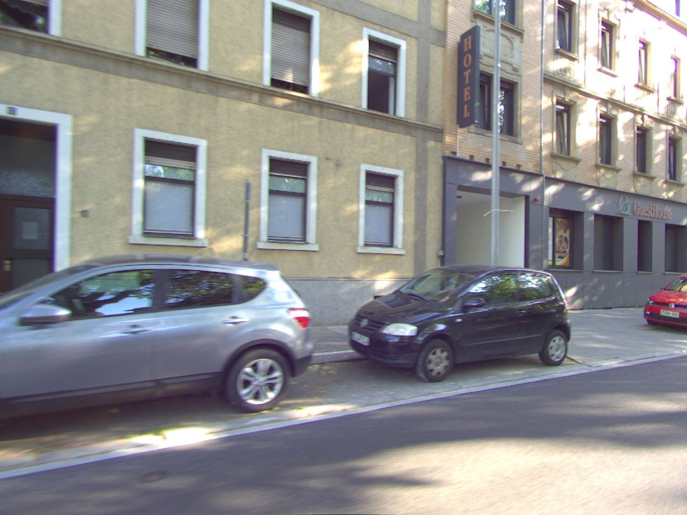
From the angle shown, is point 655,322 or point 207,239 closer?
point 207,239

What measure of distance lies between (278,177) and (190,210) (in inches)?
82.6

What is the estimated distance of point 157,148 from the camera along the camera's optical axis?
8.39m

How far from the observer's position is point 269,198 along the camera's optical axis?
380 inches

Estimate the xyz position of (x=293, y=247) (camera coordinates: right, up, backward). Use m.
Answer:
(-1.14, 0.22, -9.57)

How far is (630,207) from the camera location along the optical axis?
53.5 ft

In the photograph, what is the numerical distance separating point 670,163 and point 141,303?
72.4 feet

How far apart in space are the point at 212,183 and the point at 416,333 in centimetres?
542

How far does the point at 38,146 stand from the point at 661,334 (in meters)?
13.9

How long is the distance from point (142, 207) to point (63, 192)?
1.31 meters

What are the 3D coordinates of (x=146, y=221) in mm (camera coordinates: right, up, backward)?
(-3901, 683, -8397)

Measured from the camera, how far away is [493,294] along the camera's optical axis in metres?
6.88

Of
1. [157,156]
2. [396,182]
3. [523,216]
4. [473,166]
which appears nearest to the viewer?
[157,156]

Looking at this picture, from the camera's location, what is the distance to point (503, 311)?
6207 millimetres

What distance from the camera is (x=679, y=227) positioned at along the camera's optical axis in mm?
18531

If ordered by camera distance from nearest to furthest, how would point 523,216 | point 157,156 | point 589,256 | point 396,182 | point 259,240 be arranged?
point 157,156 → point 259,240 → point 396,182 → point 523,216 → point 589,256

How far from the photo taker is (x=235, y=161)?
9002 millimetres

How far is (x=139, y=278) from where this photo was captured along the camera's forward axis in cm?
478

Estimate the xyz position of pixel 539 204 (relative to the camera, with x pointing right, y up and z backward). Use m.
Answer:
(6.25, 1.61, -13.47)

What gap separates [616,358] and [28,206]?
438 inches

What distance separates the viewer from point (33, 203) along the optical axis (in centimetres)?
810

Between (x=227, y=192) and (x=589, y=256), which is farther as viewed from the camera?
(x=589, y=256)

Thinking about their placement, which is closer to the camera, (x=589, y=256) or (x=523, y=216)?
(x=523, y=216)
